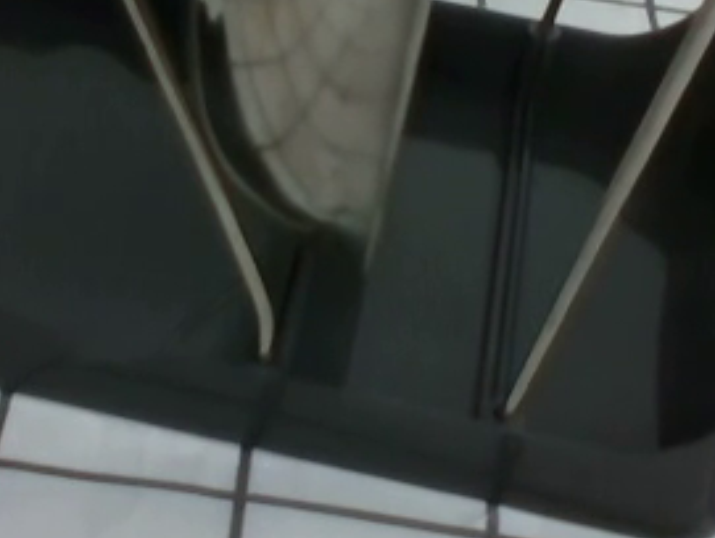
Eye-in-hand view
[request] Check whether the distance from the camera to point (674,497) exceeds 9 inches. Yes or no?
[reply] yes
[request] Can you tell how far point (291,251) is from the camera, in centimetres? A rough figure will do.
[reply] roughly 36 centimetres
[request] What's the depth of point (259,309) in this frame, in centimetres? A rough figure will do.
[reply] roughly 34 centimetres
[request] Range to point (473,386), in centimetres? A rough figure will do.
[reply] roughly 34 centimetres
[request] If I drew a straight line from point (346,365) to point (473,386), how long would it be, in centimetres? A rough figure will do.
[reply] roughly 3 centimetres
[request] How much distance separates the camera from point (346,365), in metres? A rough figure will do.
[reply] roughly 0.34 metres
